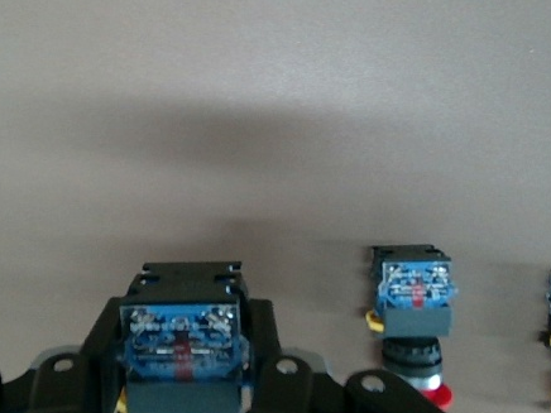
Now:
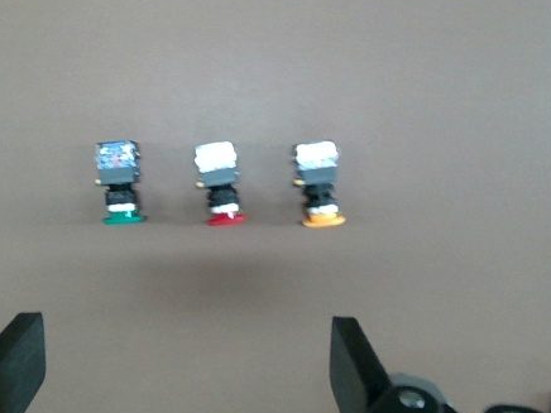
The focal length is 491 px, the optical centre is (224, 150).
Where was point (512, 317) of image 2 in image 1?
out of view
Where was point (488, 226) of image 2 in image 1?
out of view
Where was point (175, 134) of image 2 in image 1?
[332, 215]
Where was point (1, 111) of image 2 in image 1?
[28, 133]
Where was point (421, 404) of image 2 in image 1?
on the gripper
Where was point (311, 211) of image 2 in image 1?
out of view
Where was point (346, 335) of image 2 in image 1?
on the gripper
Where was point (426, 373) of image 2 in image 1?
out of view
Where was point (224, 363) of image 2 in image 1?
out of view
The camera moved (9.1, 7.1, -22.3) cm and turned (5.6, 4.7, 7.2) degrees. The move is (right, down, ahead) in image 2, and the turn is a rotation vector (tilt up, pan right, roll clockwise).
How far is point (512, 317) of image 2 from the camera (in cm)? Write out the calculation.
Same point in image 1: out of view, so can't triangulate
Estimated depth ≈ 48.5 cm
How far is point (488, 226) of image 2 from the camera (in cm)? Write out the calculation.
Same point in image 1: out of view, so can't triangulate
Estimated depth ≈ 48.4 cm
